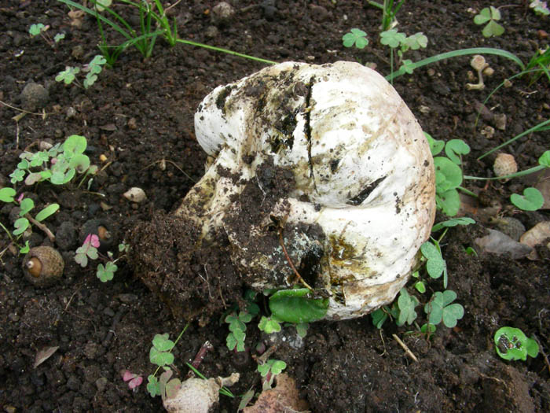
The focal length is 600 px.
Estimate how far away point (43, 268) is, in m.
0.321
